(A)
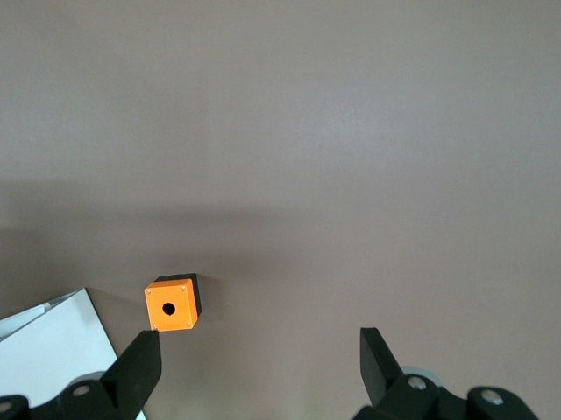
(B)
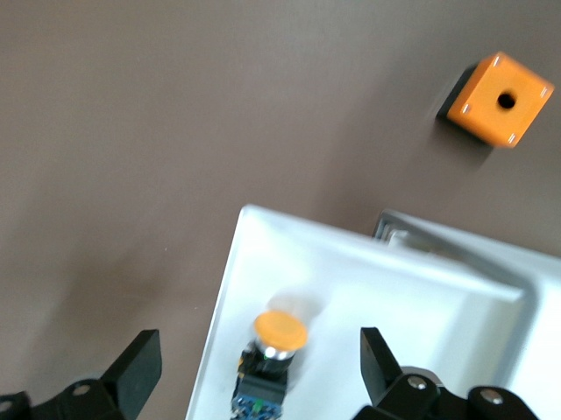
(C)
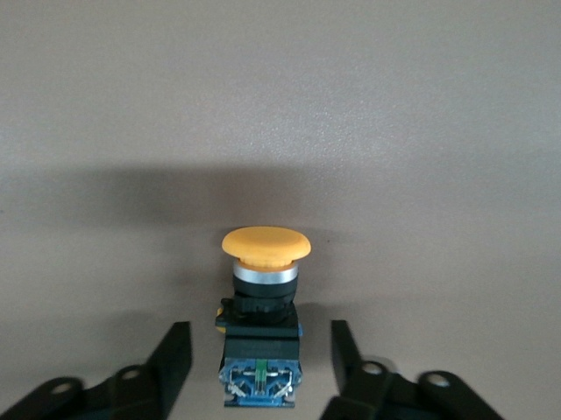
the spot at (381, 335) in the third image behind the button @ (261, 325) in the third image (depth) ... 3.5 cm.
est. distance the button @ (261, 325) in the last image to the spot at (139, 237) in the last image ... 7.0 cm.
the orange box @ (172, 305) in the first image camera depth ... 56.7 cm.
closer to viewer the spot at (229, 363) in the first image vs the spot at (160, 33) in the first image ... The spot at (160, 33) in the first image.
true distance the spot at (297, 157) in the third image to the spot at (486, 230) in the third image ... 10.3 cm.
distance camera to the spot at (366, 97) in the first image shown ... 56.3 cm.
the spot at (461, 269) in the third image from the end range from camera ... 60.4 cm.
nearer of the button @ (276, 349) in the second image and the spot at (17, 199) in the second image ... The button @ (276, 349) in the second image.
